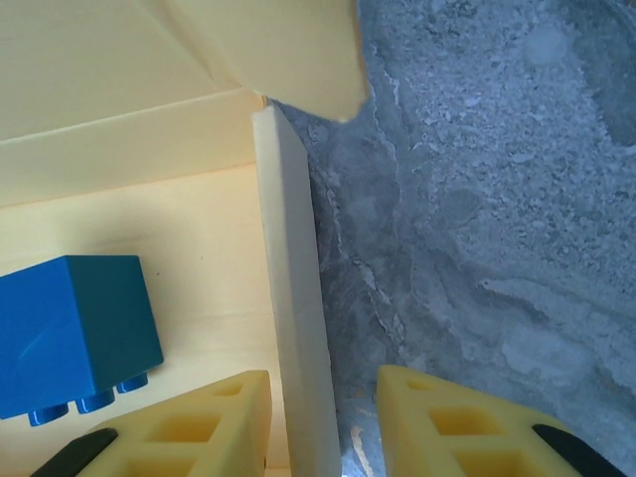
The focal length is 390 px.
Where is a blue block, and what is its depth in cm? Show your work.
Location: (78, 332)
Edge pixels: (50, 261), (87, 411)
Span in the image = sqrt((87 - 50)^2 + (411 - 261)^2) = 154 px
Real span: about 4.2 cm
Depth = focal length * real span / span in the image = 390 * 4.2 / 154 = 10.6 cm
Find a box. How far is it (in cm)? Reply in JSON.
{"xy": [142, 149], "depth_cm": 11.0}
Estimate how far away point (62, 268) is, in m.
0.104
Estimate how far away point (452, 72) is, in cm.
12.1
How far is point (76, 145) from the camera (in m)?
0.105
